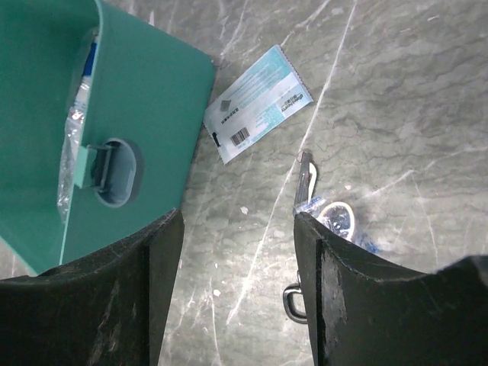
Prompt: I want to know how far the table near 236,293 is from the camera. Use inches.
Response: 11.6 in or so.

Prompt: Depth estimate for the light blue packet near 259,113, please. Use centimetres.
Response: Approximately 26.4 cm.

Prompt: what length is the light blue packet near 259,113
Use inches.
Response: About 4.0 in, I think.

